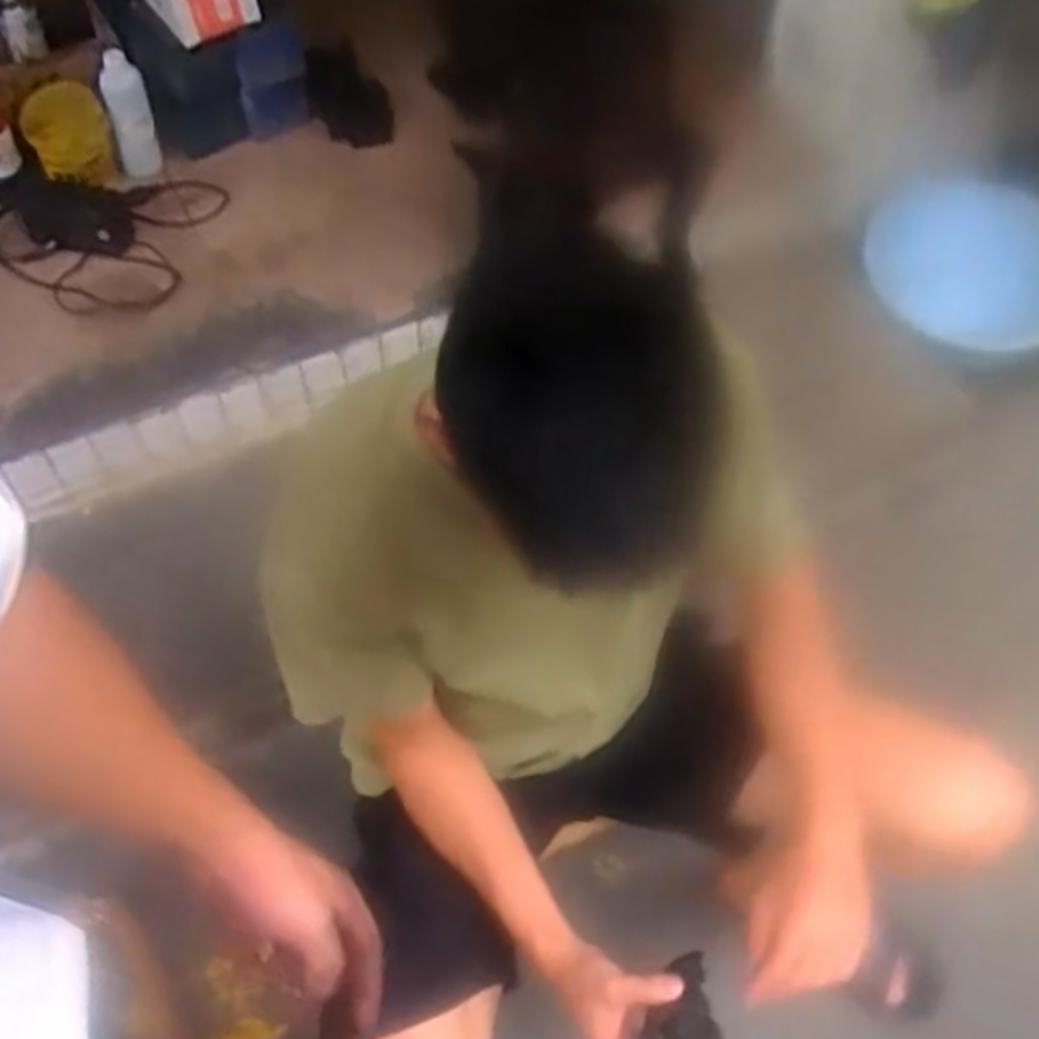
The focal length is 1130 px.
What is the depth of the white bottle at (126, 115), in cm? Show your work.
Edge pixels: (110, 48), (148, 181)
Physical span ≈ 20.9 cm
Apparent span = √((148 - 110)² + (181 - 48)²) = 138 px
Depth = focal length · physical span / apparent span = 1130 · 20.9 / 138 = 171.1 cm
